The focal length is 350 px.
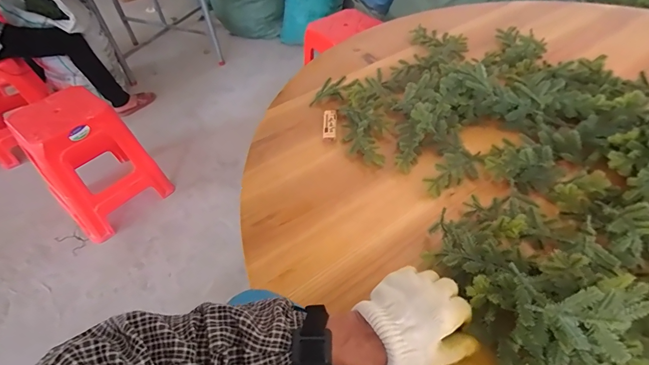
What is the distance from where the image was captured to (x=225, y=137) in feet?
5.938

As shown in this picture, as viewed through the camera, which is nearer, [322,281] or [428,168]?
[322,281]

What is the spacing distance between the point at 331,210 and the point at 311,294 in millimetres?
127

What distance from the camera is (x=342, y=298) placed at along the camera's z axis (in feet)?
1.361

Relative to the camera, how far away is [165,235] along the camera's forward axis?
1419 millimetres

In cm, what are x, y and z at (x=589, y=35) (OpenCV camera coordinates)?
(59.3, -33.1, 78.8)

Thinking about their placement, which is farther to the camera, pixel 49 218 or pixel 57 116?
pixel 49 218

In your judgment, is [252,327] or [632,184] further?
[632,184]

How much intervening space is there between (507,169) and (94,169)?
1.656 m

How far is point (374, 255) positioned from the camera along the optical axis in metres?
0.450

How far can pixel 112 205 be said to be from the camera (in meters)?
1.325

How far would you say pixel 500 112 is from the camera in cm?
57.4

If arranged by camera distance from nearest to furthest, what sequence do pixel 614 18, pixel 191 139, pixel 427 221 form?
pixel 427 221 → pixel 614 18 → pixel 191 139

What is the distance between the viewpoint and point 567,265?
329 millimetres

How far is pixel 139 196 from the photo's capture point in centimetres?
146.8

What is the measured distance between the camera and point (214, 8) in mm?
2498

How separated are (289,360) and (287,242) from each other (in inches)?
7.19

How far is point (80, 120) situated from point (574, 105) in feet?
4.569

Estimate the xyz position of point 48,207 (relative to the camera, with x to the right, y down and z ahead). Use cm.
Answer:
(-116.7, 10.8, 146.6)

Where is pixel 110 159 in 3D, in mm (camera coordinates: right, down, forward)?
(-964, -104, 1564)

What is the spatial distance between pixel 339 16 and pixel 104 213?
134.0 cm

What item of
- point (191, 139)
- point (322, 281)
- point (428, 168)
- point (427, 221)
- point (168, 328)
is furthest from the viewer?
point (191, 139)

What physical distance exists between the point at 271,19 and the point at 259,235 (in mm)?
2370
